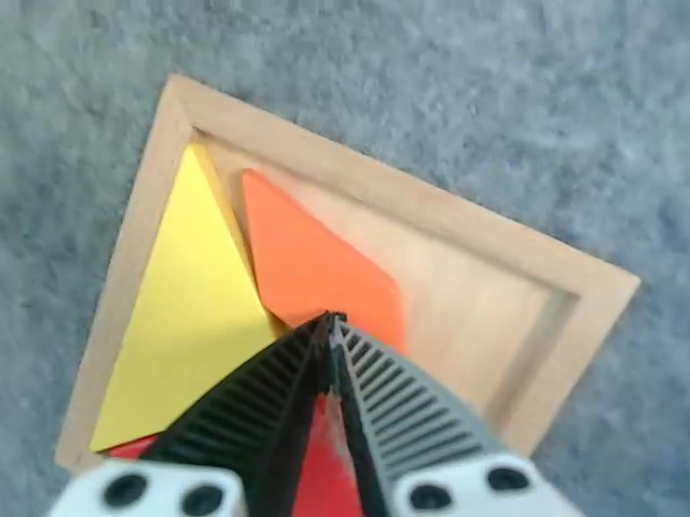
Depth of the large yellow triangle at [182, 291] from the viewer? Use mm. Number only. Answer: 131
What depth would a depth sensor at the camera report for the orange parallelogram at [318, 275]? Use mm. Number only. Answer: 128
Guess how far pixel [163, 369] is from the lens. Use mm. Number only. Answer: 136
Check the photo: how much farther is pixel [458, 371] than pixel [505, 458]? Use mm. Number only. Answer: 54
